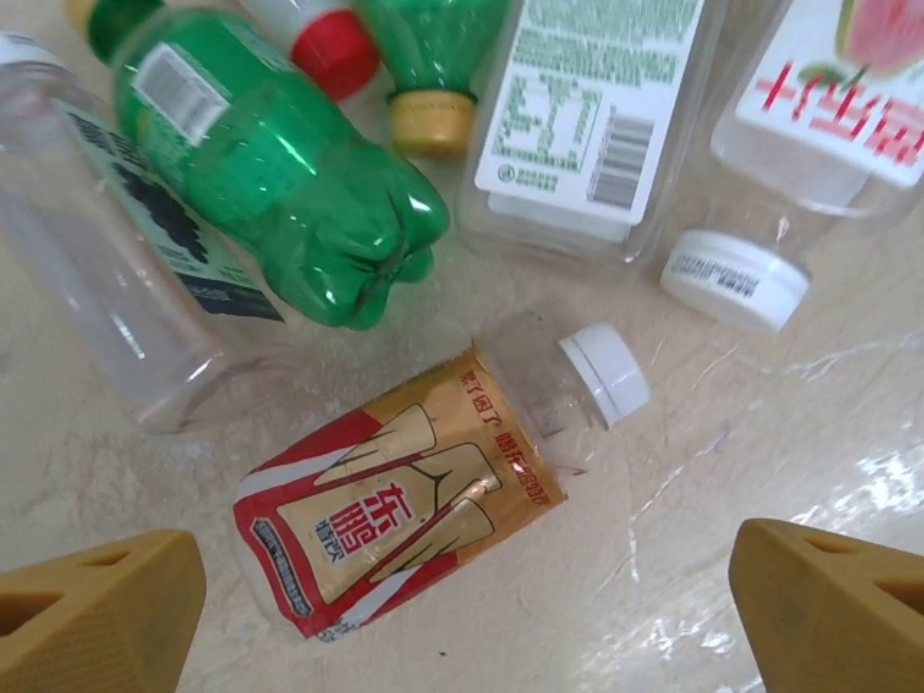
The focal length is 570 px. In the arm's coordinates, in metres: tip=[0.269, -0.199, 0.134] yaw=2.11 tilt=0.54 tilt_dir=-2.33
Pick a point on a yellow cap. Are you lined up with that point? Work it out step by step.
Yellow cap: pixel (430, 121)
Going straight down, the gripper lands at: (496, 482)
Error right in the image ≈ -0.024 m
Error up in the image ≈ 0.114 m
Image right, in the arm's axes = (cos(yaw), sin(yaw)) = (cos(2.11), sin(2.11)) = (-0.513, 0.858)
Image up, in the arm's axes = (-sin(yaw), cos(yaw)) = (-0.858, -0.513)
Move = error right × image right + error up × image up = -0.024 × (-0.513, 0.858) + 0.114 × (-0.858, -0.513) = (-0.085, -0.079) m
New position = tip + move = (0.269, -0.199) + (-0.085, -0.079) = (0.184, -0.278) m
Distance to move = √((-0.085)² + (-0.079)²) = 0.116 m
Lined up (within 0.02 m)? 0.116 ≥ 0.02, so no
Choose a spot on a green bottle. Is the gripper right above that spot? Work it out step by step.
Green bottle: pixel (338, 217)
Going straight down, the gripper lands at: (496, 482)
Error right in the image ≈ -0.046 m
Error up in the image ≈ 0.075 m
Image right, in the arm's axes = (cos(yaw), sin(yaw)) = (cos(2.11), sin(2.11)) = (-0.513, 0.858)
Image up, in the arm's axes = (-sin(yaw), cos(yaw)) = (-0.858, -0.513)
Move = error right × image right + error up × image up = -0.046 × (-0.513, 0.858) + 0.075 × (-0.858, -0.513) = (-0.041, -0.078) m
New position = tip + move = (0.269, -0.199) + (-0.041, -0.078) = (0.228, -0.277) m
Distance to move = √((-0.041)² + (-0.078)²) = 0.088 m
Lined up (within 0.02 m)? 0.088 ≥ 0.02, so no
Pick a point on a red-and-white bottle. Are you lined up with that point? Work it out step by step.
Red-and-white bottle: pixel (322, 36)
Going straight down, the gripper lands at: (496, 482)
Error right in the image ≈ -0.064 m
Error up in the image ≈ 0.149 m
Image right, in the arm's axes = (cos(yaw), sin(yaw)) = (cos(2.11), sin(2.11)) = (-0.513, 0.858)
Image up, in the arm's axes = (-sin(yaw), cos(yaw)) = (-0.858, -0.513)
Move = error right × image right + error up × image up = -0.064 × (-0.513, 0.858) + 0.149 × (-0.858, -0.513) = (-0.095, -0.131) m
New position = tip + move = (0.269, -0.199) + (-0.095, -0.131) = (0.174, -0.330) m
Distance to move = √((-0.095)² + (-0.131)²) = 0.162 m
Lined up (within 0.02 m)? 0.162 ≥ 0.02, so no
